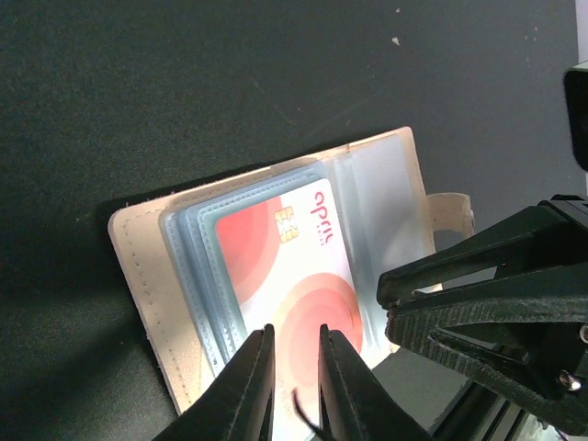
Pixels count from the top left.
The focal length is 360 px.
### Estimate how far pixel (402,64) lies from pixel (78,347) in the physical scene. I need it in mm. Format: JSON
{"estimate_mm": 197}

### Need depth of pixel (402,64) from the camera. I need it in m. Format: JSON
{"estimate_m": 0.197}

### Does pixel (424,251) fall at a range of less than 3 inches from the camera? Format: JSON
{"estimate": false}

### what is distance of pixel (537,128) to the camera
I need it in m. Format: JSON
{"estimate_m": 0.371}

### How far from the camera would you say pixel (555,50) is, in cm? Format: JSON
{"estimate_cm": 42.4}

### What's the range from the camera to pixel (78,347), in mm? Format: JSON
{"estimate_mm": 92}

